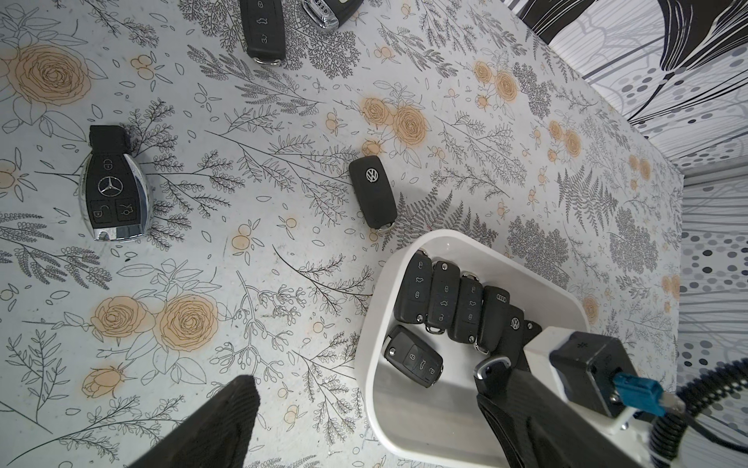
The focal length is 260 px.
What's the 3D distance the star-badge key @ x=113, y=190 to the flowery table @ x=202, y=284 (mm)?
80
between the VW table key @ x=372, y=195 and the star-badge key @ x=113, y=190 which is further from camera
VW table key
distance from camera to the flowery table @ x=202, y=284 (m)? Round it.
0.20
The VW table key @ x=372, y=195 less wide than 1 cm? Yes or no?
no
